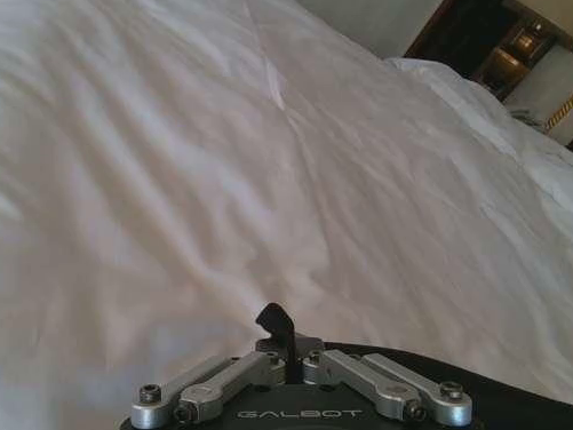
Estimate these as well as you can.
depth of the point at (158,174):
31 cm
the point at (168,357) range from camera:
19 cm
the point at (565,62) camera distance:
238 cm
distance from camera to the point at (380,17):
342 cm
depth to the point at (339,191):
42 cm
measured depth of the point at (98,7):
49 cm
distance camera to the point at (278,295):
27 cm
distance between the point at (278,295) and the point at (168,357):
9 cm
